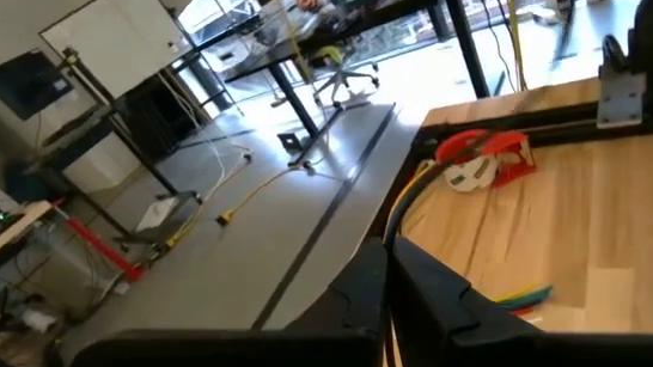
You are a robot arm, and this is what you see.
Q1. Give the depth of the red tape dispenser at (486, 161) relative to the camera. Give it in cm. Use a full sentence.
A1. The distance from the camera to the red tape dispenser at (486, 161) is 54.3 centimetres.

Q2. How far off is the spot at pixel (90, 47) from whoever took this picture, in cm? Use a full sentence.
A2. The spot at pixel (90, 47) appears at a camera distance of 368.6 centimetres.

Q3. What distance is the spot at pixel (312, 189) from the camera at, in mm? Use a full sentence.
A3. Seen from the camera, the spot at pixel (312, 189) lies at a depth of 2563 millimetres.

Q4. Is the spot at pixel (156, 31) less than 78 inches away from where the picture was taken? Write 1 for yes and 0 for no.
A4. 0

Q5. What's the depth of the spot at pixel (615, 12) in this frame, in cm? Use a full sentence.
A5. Along the camera's viewing axis, the spot at pixel (615, 12) is 235.1 centimetres out.

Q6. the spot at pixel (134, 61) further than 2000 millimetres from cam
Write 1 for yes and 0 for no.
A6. 1

